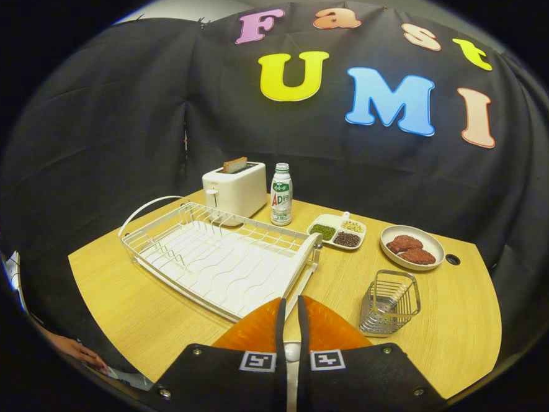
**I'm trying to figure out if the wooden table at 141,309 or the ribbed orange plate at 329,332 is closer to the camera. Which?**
the ribbed orange plate

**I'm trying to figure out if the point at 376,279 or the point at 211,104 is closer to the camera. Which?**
the point at 376,279

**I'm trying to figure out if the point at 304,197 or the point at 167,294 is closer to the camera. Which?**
the point at 167,294

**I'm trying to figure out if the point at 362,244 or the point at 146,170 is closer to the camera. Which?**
the point at 362,244

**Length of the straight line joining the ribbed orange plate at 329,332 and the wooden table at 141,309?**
350 mm

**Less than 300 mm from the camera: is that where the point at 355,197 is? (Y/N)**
N

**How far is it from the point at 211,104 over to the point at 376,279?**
1031 mm

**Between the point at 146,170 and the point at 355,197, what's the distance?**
960 mm

